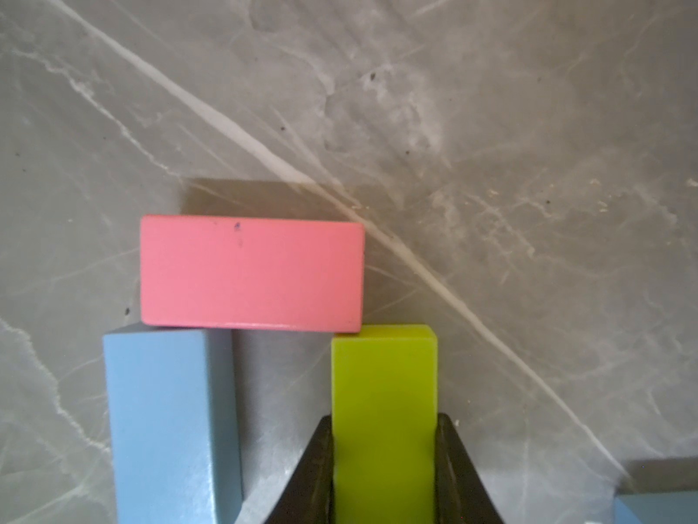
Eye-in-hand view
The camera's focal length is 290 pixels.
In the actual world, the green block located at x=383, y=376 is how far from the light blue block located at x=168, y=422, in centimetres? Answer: approx. 6.2 centimetres
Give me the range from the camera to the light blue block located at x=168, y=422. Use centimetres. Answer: approx. 8.8 centimetres
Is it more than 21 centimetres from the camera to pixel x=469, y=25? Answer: no
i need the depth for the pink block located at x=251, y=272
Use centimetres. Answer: approx. 8.3 centimetres
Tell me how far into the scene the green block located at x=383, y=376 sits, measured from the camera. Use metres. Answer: approx. 0.079 metres
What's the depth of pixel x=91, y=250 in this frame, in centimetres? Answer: approx. 10.2 centimetres
